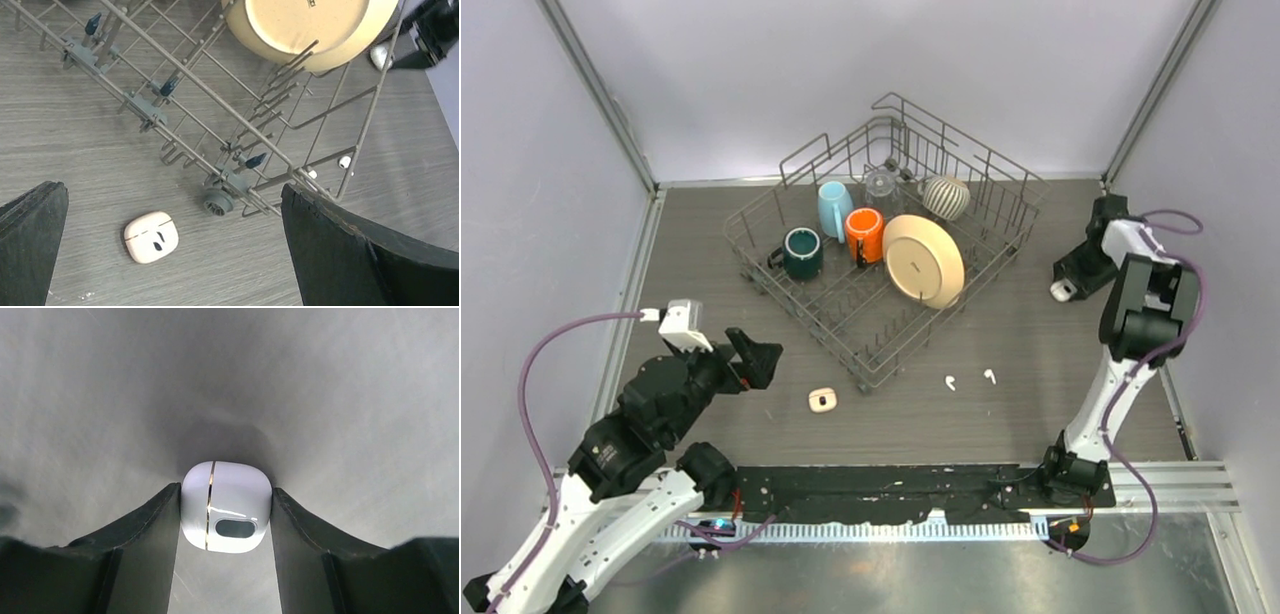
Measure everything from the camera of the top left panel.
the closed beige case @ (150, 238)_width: 53 mm.
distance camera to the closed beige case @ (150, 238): 360 mm.
